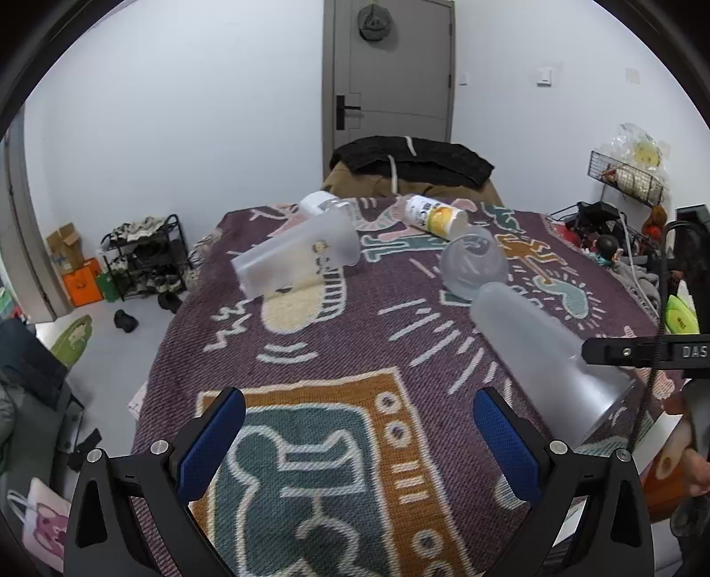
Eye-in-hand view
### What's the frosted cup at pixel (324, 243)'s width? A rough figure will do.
6 cm.

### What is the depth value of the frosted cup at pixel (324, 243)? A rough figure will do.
32 cm.

